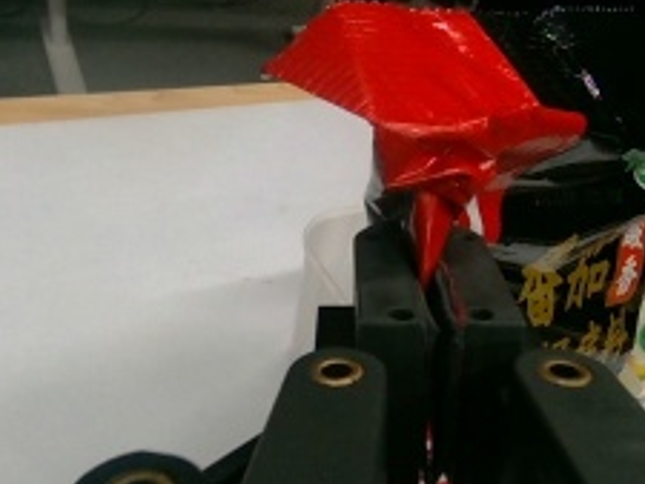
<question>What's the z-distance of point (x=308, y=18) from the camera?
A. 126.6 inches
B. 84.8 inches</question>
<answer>B</answer>
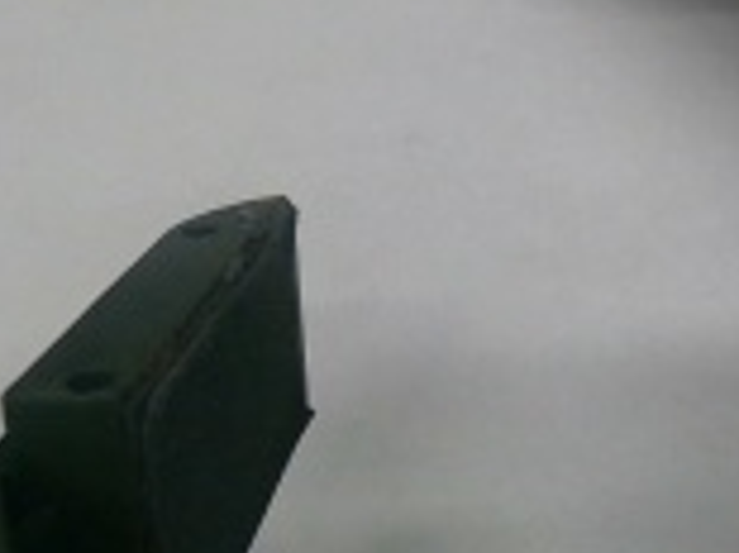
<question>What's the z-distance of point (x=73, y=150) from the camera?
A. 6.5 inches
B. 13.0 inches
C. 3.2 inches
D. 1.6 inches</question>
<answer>A</answer>
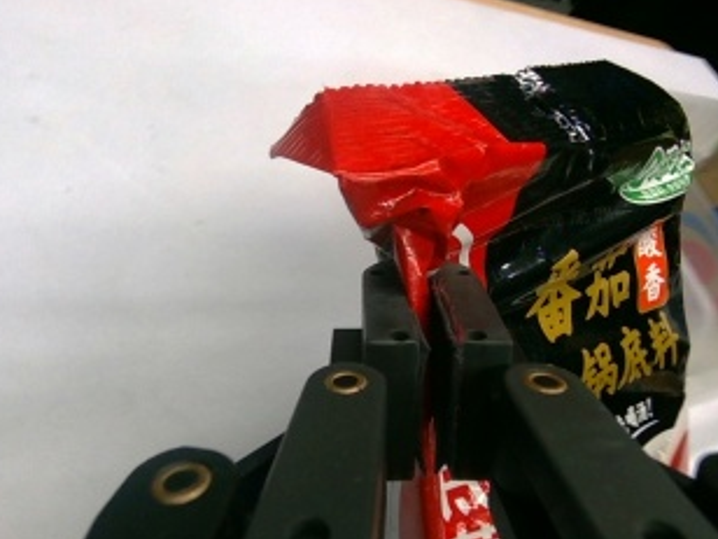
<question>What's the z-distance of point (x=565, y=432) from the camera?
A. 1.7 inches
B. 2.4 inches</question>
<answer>B</answer>
